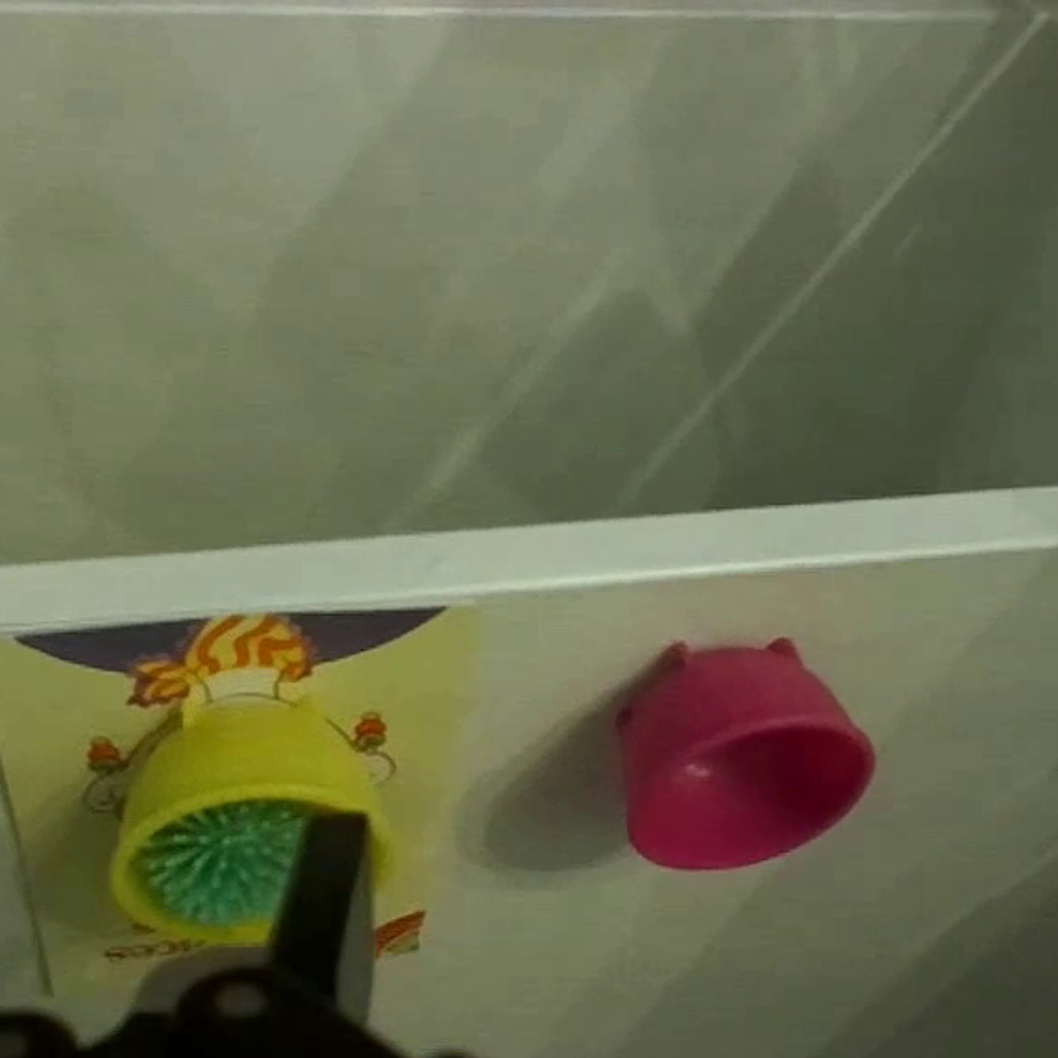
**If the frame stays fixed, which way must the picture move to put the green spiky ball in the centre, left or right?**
Right.

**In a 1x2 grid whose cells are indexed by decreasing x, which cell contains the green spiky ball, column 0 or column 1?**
Column 1.

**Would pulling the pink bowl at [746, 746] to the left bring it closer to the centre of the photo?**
Yes.

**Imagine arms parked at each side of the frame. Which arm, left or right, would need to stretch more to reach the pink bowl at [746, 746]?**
Left.

